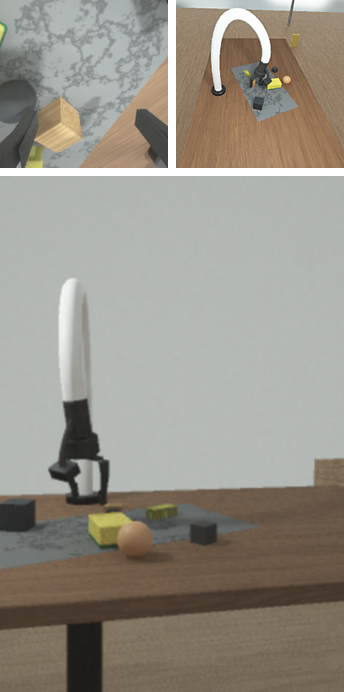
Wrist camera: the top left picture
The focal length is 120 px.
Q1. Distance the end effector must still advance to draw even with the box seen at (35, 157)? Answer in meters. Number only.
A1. 0.055

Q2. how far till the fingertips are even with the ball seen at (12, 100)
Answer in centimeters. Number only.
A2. 0.8

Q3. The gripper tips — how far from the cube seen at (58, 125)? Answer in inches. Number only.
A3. 1.4

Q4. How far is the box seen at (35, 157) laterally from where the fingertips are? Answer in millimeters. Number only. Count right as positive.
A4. -60

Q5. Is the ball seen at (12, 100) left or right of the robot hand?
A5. left

